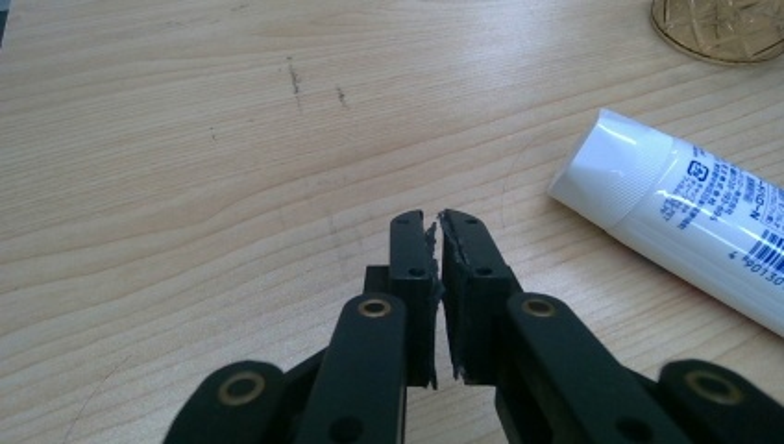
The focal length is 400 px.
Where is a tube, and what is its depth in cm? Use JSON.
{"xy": [696, 213], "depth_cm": 12.4}
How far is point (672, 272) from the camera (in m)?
0.15
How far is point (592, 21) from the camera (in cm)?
22.3
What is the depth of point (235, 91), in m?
0.20
